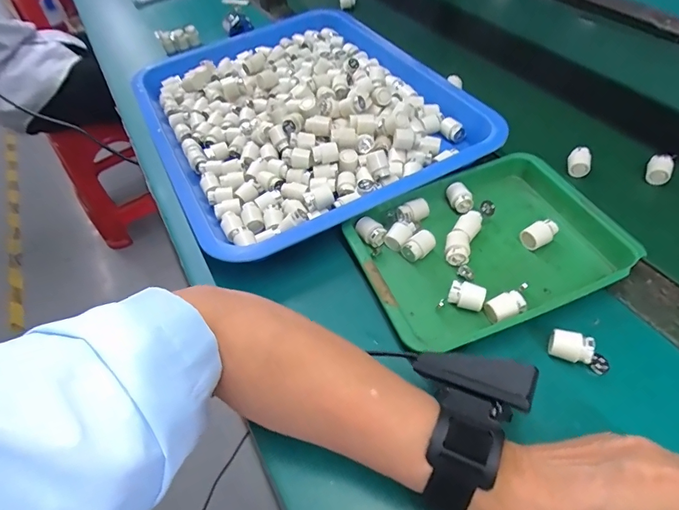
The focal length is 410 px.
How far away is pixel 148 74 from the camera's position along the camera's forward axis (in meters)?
0.613

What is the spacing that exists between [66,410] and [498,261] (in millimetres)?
334

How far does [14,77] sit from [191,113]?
90.0 cm

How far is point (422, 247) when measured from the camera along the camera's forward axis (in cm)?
37.1

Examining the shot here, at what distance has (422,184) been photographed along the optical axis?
40.7 cm

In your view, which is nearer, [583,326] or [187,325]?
[187,325]

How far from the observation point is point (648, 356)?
12.35 inches

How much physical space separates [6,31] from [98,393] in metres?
1.355

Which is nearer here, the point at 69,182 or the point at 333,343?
the point at 333,343

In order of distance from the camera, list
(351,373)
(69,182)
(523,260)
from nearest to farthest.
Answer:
(351,373) < (523,260) < (69,182)

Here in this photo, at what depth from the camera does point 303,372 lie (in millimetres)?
242

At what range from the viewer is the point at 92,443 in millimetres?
175

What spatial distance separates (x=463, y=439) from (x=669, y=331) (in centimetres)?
22.1

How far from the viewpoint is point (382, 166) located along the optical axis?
0.418 meters

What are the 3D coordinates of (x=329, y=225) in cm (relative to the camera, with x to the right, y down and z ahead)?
(-0.9, -2.7, 37.6)

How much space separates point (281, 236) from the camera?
37.1cm

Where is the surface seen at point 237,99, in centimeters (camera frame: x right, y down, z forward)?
(-13.0, -19.8, 53.1)

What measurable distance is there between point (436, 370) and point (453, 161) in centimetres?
23.0

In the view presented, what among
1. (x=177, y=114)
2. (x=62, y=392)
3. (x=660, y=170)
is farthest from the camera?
(x=177, y=114)

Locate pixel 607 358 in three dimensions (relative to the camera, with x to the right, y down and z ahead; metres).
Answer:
(0.203, 0.078, 0.315)

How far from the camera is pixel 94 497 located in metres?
0.178

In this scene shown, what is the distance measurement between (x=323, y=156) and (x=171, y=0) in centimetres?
74.7

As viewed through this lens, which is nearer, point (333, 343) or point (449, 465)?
point (449, 465)
